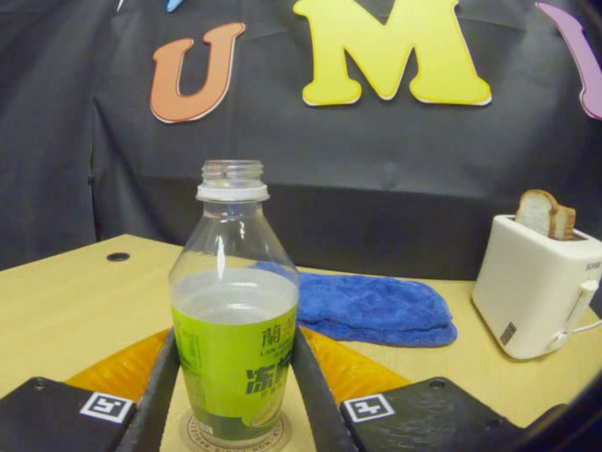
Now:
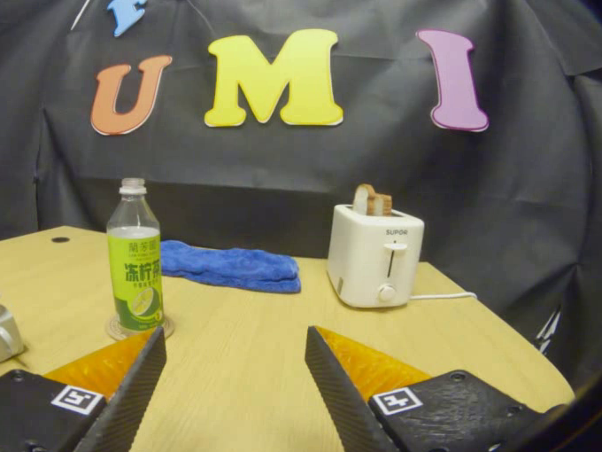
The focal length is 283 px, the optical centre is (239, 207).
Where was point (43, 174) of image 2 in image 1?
[99, 173]
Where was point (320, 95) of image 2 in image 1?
[458, 64]
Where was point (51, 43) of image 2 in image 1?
[95, 29]
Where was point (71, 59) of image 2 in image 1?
[120, 42]
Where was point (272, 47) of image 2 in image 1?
[379, 5]
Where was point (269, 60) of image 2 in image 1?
[380, 20]
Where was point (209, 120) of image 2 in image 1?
[310, 98]
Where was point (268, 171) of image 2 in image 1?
[401, 168]
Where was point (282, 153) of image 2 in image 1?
[418, 143]
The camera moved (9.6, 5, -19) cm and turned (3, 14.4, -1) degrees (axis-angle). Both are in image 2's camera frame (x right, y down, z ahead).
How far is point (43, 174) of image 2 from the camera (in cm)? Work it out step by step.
In image 1: (99, 173)
Lens distortion: too large to triangulate
Depth ≈ 103.7 cm
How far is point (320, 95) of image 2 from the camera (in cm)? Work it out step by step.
In image 1: (458, 64)
Lens distortion: too large to triangulate
Depth ≈ 62.5 cm
